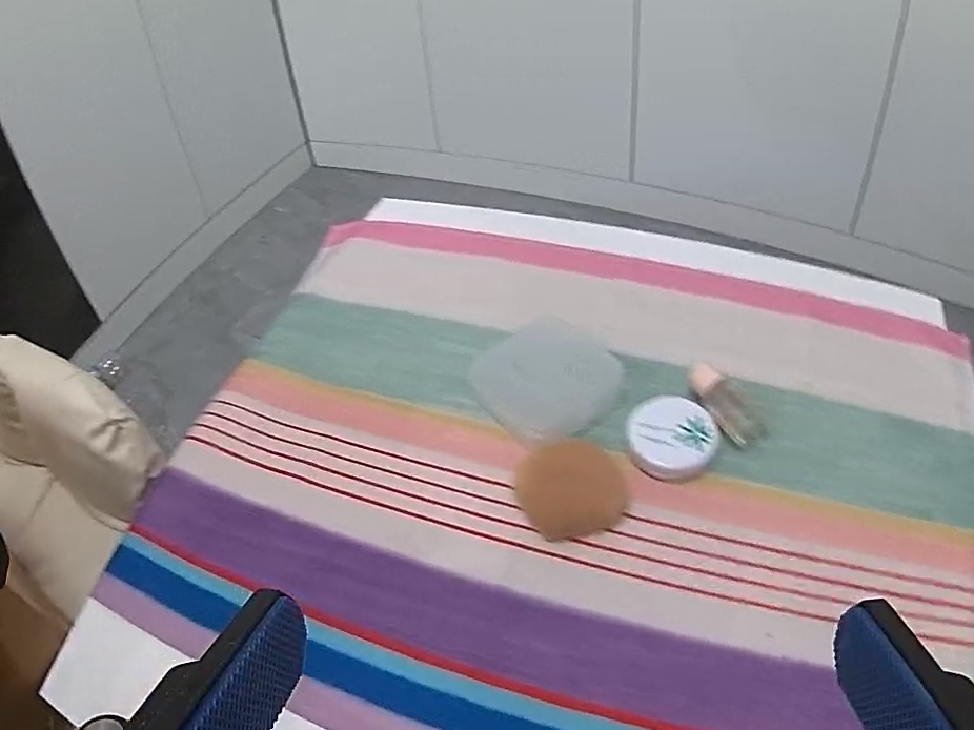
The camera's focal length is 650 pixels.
Would a 5 inches slot accommodate the tan round puff widthwise? Yes
Please report the distance between the lens and the white round tin. Use inches. 15.6 inches
Checking: how far is the pale green flat case from my camera right now, in inches? 16.4 inches
